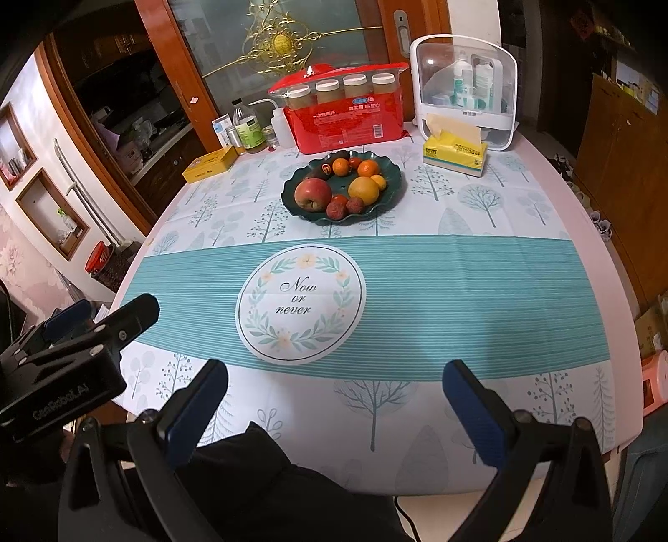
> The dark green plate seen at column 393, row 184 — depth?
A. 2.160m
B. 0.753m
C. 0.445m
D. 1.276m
C.
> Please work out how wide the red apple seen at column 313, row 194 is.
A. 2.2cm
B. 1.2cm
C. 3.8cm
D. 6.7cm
D.
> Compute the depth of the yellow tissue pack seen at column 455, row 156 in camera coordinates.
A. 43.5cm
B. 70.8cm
A.
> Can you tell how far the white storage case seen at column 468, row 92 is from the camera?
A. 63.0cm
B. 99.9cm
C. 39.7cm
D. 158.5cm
C.
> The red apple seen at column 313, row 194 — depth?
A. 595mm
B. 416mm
B.
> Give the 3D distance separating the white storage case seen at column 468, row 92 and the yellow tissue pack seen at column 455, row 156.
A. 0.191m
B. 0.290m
A.
